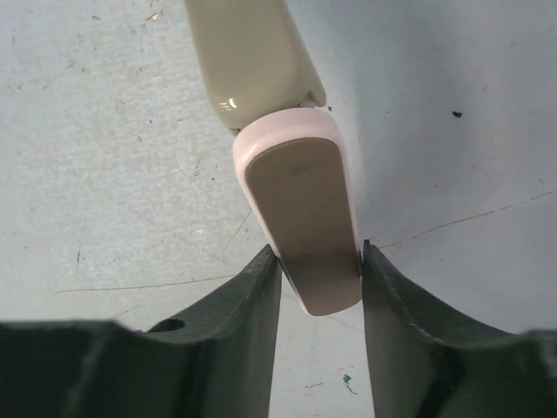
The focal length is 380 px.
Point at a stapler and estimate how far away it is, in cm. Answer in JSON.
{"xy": [300, 218], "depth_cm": 11.1}
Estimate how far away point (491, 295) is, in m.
0.18
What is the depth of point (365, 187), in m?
0.17
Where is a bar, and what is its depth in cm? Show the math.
Pixel: (249, 52)
Endpoints: (201, 70), (300, 37)
Size in pixels = √((300 − 201)² + (70 − 37)²) = 104 px
Physical size ≈ 2.7 cm
Distance = focal length × physical size / size in pixels = 380 × 2.7 / 104 = 9.9 cm
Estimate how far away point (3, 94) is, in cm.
19.2
